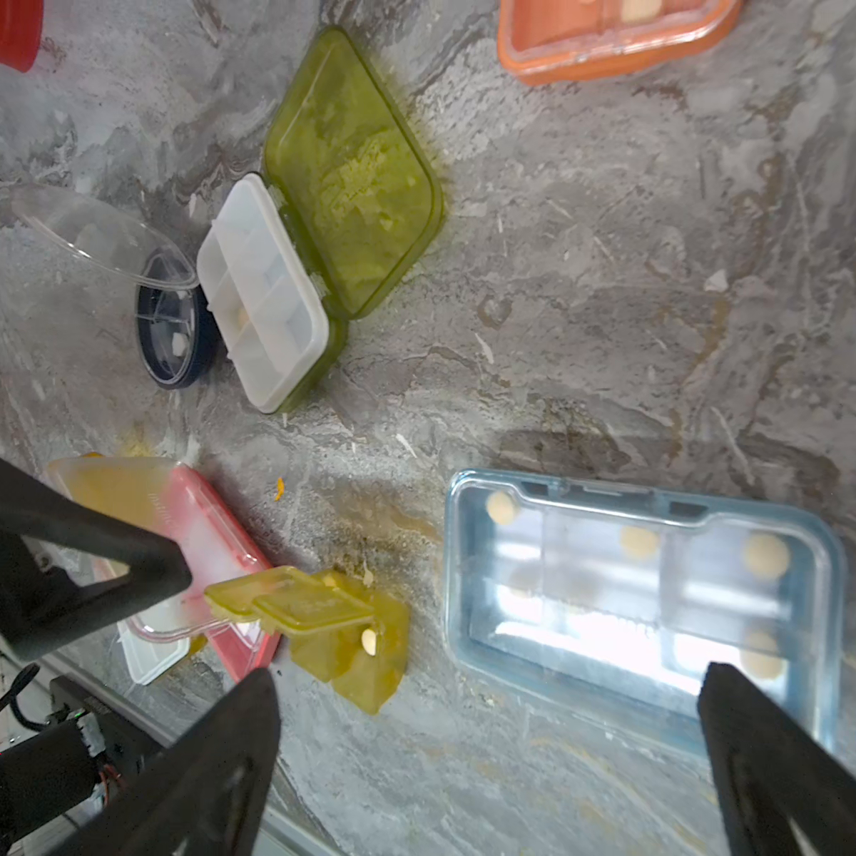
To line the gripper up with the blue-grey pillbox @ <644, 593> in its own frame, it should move 1.8 inches to the right and 1.0 inches down.
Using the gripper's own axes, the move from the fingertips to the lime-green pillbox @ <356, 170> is 2.5 inches to the left, 3.4 inches up and 6.6 inches forward.
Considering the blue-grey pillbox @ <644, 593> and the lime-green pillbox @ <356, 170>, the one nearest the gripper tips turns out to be the blue-grey pillbox.
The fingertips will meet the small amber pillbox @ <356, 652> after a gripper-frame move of 2.4 inches to the left, 3.4 inches down and 3.1 inches forward.
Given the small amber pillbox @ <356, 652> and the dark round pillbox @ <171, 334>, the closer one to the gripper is the small amber pillbox.
